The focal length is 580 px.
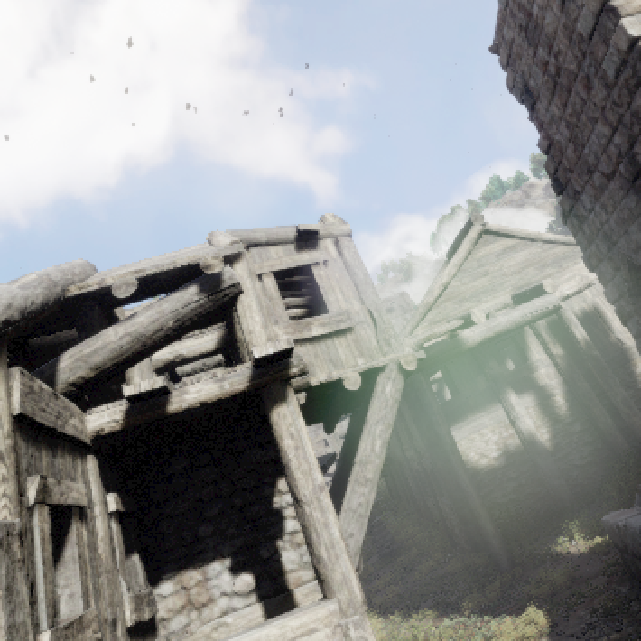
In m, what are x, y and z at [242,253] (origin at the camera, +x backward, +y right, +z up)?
(-7.94, -1.09, 0.97)

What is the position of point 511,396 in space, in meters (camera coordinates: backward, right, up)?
(-17.65, 5.52, -2.04)

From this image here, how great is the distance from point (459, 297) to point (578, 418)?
189 inches

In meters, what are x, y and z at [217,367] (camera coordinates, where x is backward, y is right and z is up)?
(-16.55, -2.93, -1.20)

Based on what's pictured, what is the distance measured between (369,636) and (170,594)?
3.27m

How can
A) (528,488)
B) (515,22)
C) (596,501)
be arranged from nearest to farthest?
(515,22), (596,501), (528,488)

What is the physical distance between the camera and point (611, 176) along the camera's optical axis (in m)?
10.3

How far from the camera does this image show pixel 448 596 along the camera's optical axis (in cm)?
1499

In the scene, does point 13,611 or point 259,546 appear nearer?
point 13,611

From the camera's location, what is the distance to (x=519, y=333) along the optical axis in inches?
731

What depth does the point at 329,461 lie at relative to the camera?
12.2 m

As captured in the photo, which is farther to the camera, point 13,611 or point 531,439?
point 531,439

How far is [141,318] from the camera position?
7.38m

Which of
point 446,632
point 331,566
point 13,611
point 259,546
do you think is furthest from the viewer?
point 446,632

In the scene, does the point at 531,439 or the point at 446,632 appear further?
the point at 531,439

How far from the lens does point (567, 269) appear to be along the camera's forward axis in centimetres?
1921

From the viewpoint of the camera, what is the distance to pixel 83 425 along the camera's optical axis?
22.7ft

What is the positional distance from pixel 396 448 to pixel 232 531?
1627 cm

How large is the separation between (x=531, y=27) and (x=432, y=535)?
1679 cm

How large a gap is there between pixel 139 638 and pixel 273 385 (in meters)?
3.33

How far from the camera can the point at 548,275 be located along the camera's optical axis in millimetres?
19261

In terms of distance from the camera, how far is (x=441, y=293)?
18969 millimetres

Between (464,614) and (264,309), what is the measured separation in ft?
31.6
